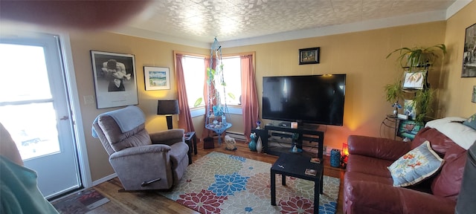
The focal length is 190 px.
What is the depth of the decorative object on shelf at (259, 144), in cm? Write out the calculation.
Endpoints: (259, 136), (259, 153)
True span ~ 30.0 cm
Span in the image = 153 - 136 = 17 px
Distance from the camera = focal length * true span / span in the image = 190 * 30.0 / 17 = 335.3 cm
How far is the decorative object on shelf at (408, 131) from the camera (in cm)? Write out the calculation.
Endpoints: (397, 127), (423, 127)
True span ~ 31.9 cm
Span in the image = 423 - 397 = 26 px
Distance from the camera = focal length * true span / span in the image = 190 * 31.9 / 26 = 233.1 cm
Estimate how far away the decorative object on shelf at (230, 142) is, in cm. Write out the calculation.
Endpoints: (229, 135), (229, 150)
True span ~ 28.3 cm
Span in the image = 150 - 135 = 15 px
Distance from the camera = focal length * true span / span in the image = 190 * 28.3 / 15 = 358.5 cm
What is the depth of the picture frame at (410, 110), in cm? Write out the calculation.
Endpoints: (409, 99), (409, 118)
True span ~ 23.3 cm
Span in the image = 118 - 99 = 19 px
Distance from the camera = focal length * true span / span in the image = 190 * 23.3 / 19 = 233.0 cm
